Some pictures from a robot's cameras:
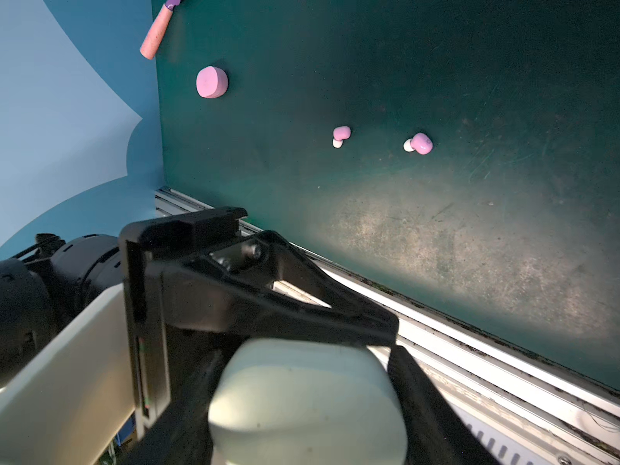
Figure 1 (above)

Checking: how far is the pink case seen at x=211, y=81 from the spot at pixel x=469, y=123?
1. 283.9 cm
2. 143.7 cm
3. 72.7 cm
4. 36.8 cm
4
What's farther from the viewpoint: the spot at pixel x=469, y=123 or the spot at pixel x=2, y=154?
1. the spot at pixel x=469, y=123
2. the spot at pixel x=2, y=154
2
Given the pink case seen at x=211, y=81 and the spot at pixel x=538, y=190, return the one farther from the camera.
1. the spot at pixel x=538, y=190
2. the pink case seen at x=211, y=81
2
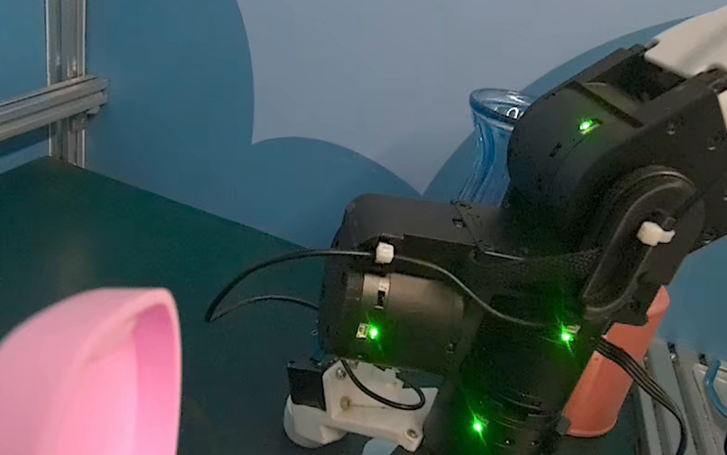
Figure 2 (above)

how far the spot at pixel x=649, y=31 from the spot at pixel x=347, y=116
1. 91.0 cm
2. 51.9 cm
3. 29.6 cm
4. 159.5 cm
3
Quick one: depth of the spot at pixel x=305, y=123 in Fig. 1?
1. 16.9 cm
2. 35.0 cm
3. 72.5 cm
2
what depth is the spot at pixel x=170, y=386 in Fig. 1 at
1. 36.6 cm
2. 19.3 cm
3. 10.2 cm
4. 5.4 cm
3
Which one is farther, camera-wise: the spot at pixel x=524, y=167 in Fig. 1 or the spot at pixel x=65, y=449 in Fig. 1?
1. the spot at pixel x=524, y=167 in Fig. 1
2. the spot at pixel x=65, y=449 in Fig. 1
1
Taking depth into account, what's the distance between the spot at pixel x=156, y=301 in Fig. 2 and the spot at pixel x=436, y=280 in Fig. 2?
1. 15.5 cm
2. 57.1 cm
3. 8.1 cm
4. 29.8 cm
1
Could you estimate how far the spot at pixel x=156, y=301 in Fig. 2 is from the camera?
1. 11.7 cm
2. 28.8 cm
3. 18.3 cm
1
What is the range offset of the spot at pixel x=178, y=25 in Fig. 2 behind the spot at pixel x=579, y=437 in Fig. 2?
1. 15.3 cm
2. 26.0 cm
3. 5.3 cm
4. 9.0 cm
1
